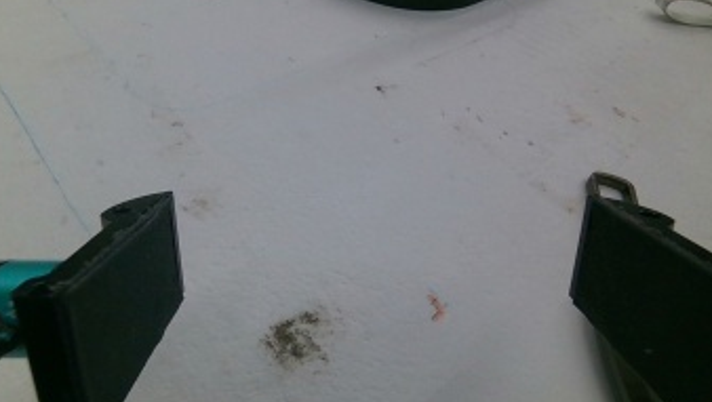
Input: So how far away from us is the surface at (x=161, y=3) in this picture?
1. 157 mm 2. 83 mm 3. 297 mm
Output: 3. 297 mm
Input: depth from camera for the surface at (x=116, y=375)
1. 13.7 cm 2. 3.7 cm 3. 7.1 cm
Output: 3. 7.1 cm
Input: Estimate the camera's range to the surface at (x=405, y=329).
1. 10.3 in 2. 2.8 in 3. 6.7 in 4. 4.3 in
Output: 3. 6.7 in
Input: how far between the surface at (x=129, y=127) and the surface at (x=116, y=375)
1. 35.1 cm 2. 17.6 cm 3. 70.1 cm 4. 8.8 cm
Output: 2. 17.6 cm
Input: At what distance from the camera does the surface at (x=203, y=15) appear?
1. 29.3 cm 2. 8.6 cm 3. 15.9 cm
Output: 1. 29.3 cm
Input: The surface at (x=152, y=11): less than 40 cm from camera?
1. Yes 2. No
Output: 1. Yes
